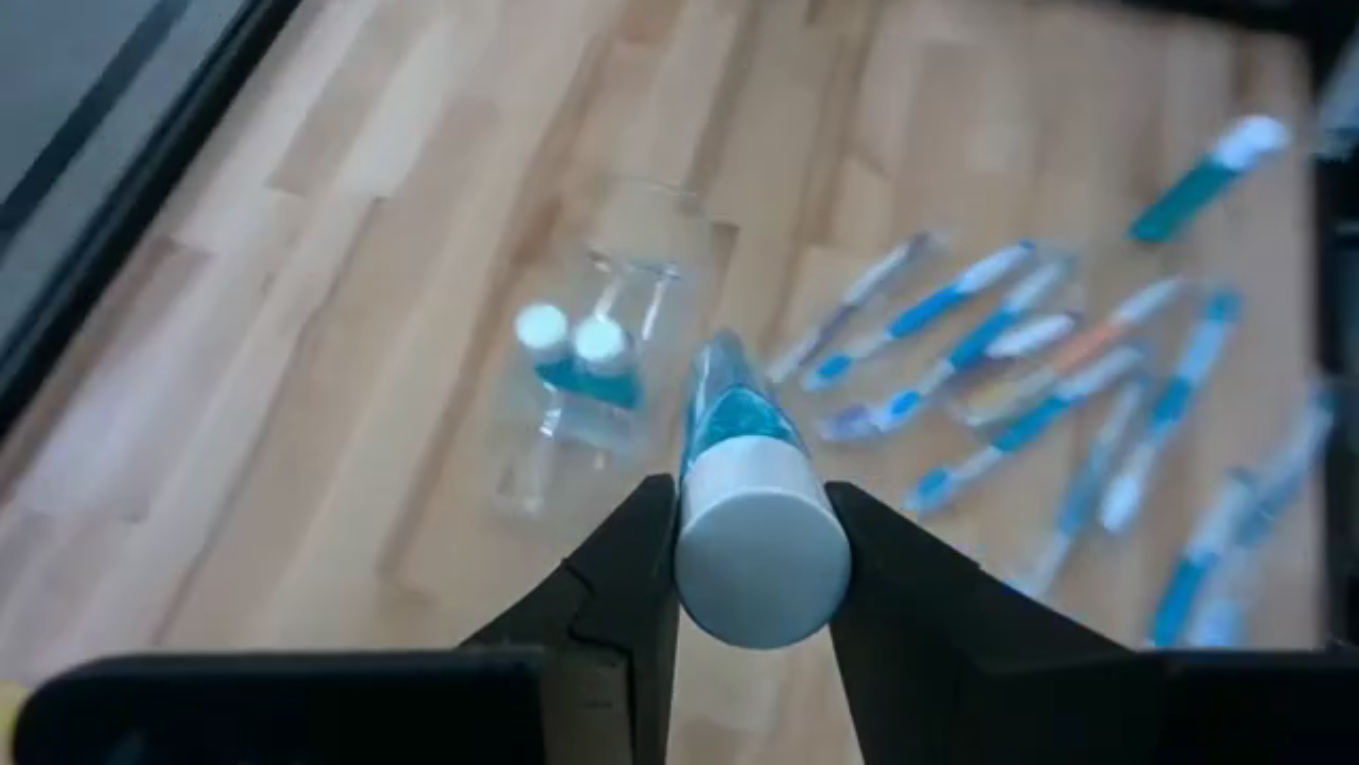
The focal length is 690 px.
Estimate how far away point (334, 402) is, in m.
0.381
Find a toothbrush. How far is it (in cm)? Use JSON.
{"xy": [1205, 343], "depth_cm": 42.0}
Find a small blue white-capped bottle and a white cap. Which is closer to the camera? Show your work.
Small blue white-capped bottle: pixel (1258, 137), depth ≈ 38.3 cm
White cap: pixel (761, 551), depth ≈ 8.2 cm
Depths: 8.2 < 38.3
Closer to the camera: white cap
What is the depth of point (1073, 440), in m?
0.391
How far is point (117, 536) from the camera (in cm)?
34.9
